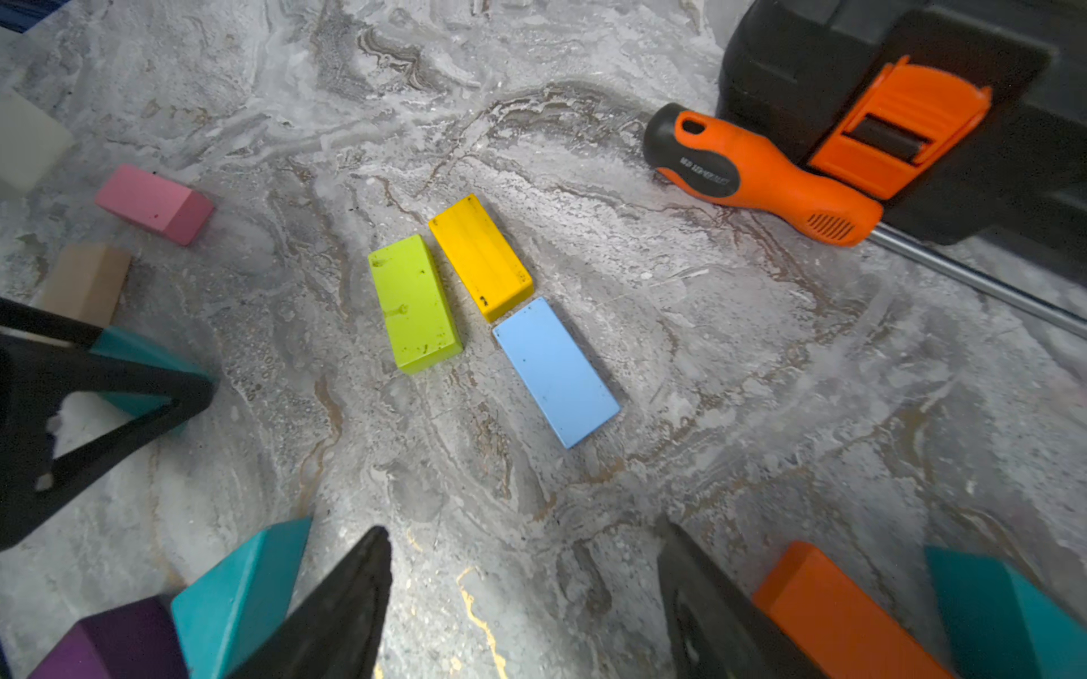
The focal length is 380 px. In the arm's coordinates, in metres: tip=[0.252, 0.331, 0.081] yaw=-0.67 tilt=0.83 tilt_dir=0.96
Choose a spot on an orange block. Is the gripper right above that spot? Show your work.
Orange block: at (835, 618)
Going straight down, the gripper lands at: (539, 523)
Offset right in the picture ≈ 0.104 m
Offset up in the picture ≈ -0.025 m
Picture right, in the arm's axes = (cos(yaw), sin(yaw)) = (cos(-0.67), sin(-0.67)) = (0.784, -0.621)
Picture up, in the arm's axes = (-sin(yaw), cos(yaw)) = (0.621, 0.784)
Move = offset right × picture right + offset up × picture up = 0.104 × (0.784, -0.621) + (-0.025) × (0.621, 0.784) = (0.066, -0.084) m
Goal = tip + move = (0.252, 0.331) + (0.066, -0.084) = (0.318, 0.247) m
Distance to move = √(0.066² + (-0.084)²) = 0.107 m
Lined up (within 0.02 m)? 0.107 ≥ 0.02, so no
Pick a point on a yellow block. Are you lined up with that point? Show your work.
Yellow block: at (479, 259)
Going straight down, the gripper lands at: (539, 523)
Offset right in the picture ≈ -0.029 m
Offset up in the picture ≈ 0.112 m
Picture right, in the arm's axes = (cos(yaw), sin(yaw)) = (cos(-0.67), sin(-0.67)) = (0.784, -0.621)
Picture up, in the arm's axes = (-sin(yaw), cos(yaw)) = (0.621, 0.784)
Move = offset right × picture right + offset up × picture up = -0.029 × (0.784, -0.621) + 0.112 × (0.621, 0.784) = (0.047, 0.106) m
Goal = tip + move = (0.252, 0.331) + (0.047, 0.106) = (0.299, 0.437) m
Distance to move = √(0.047² + 0.106²) = 0.116 m
Lined up (within 0.02 m)? 0.116 ≥ 0.02, so no
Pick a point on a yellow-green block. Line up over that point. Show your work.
Yellow-green block: at (415, 301)
Going straight down, the gripper lands at: (539, 523)
Offset right in the picture ≈ -0.059 m
Offset up in the picture ≈ 0.091 m
Picture right, in the arm's axes = (cos(yaw), sin(yaw)) = (cos(-0.67), sin(-0.67)) = (0.784, -0.621)
Picture up, in the arm's axes = (-sin(yaw), cos(yaw)) = (0.621, 0.784)
Move = offset right × picture right + offset up × picture up = -0.059 × (0.784, -0.621) + 0.091 × (0.621, 0.784) = (0.010, 0.108) m
Goal = tip + move = (0.252, 0.331) + (0.010, 0.108) = (0.262, 0.439) m
Distance to move = √(0.010² + 0.108²) = 0.108 m
Lined up already (within 0.02 m)? 0.108 ≥ 0.02, so no
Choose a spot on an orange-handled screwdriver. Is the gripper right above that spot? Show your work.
Orange-handled screwdriver: at (758, 176)
Going straight down, the gripper lands at: (539, 523)
Offset right in the picture ≈ 0.102 m
Offset up in the picture ≈ 0.140 m
Picture right, in the arm's axes = (cos(yaw), sin(yaw)) = (cos(-0.67), sin(-0.67)) = (0.784, -0.621)
Picture up, in the arm's axes = (-sin(yaw), cos(yaw)) = (0.621, 0.784)
Move = offset right × picture right + offset up × picture up = 0.102 × (0.784, -0.621) + 0.140 × (0.621, 0.784) = (0.167, 0.046) m
Goal = tip + move = (0.252, 0.331) + (0.167, 0.046) = (0.419, 0.377) m
Distance to move = √(0.167² + 0.046²) = 0.173 m
Lined up (within 0.02 m)? 0.173 ≥ 0.02, so no
